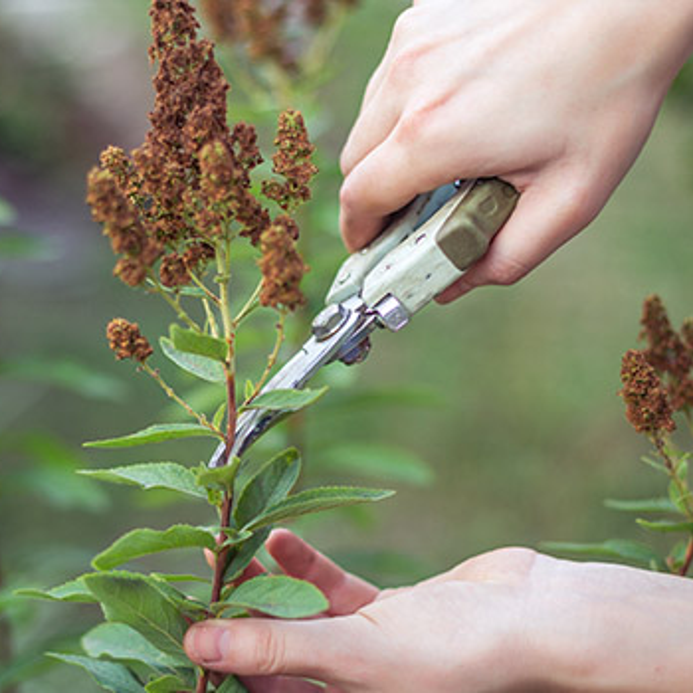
please estimate depth for the green leaf at x=315, y=503
(in mm) Just the number. -> 382
please estimate depth for the point at x=424, y=153
(in mm) Just the number. -> 397
please estimate depth for the point at x=591, y=62
(in mm) Just the number. -> 390
please estimate depth for the point at x=636, y=103
(in mm) Just the number. -> 397
please estimate depth for the point at x=509, y=26
(in mm) Just the number. -> 396
What is the true 3D distance from the green leaf at x=315, y=503 to the point at x=509, y=26 in mm? Just the number. -> 165
Based on this photo, what's the distance between the point at x=424, y=153 and the point at x=591, y=62 in mm? Just the number. -> 59
